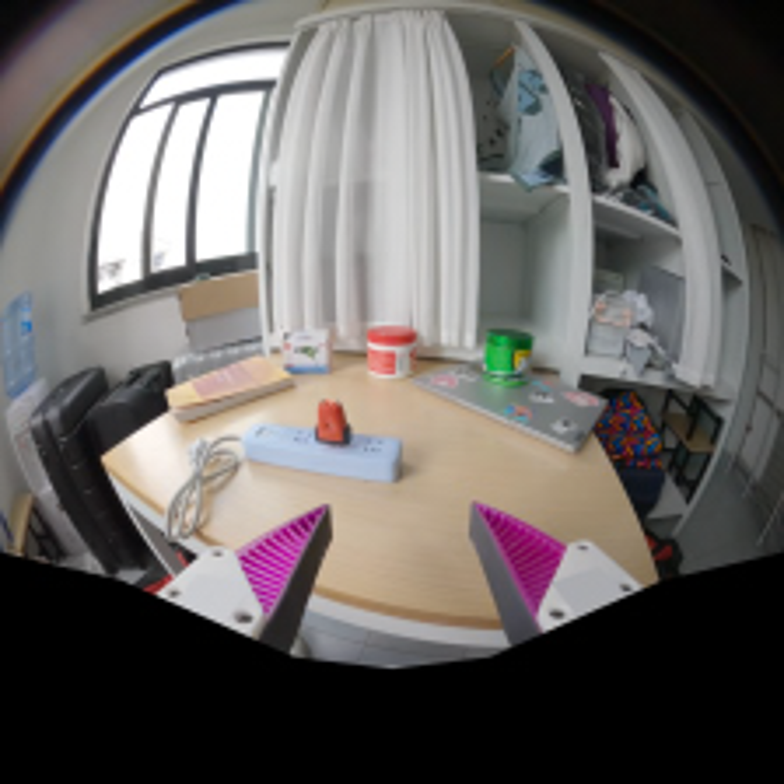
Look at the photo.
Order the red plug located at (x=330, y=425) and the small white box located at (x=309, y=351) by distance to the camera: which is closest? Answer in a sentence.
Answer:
It's the red plug.
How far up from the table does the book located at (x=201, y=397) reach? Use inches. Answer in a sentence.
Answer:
Its top is 1.2 in up.
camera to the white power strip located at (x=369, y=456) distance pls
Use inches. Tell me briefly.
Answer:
Somewhere near 12.2 in.
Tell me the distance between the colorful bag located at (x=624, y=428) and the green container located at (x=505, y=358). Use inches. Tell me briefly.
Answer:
Roughly 21.8 in in a straight line.
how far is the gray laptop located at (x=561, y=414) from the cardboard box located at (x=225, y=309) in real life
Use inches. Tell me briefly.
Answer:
Looks like 39.0 in.
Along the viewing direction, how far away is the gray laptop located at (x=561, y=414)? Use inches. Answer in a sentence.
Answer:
It's about 16.3 in away.
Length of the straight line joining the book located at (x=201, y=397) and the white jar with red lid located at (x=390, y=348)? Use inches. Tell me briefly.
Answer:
Best guess: 14.1 in.
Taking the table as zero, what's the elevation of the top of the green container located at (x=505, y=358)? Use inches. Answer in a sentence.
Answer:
It reaches 4.0 in.
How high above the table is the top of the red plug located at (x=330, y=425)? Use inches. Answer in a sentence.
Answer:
It reaches 3.2 in.
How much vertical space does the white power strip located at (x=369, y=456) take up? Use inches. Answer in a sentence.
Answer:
I'd say 1.3 in.
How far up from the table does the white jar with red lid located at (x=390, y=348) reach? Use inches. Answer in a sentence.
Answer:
I'd say 3.5 in.
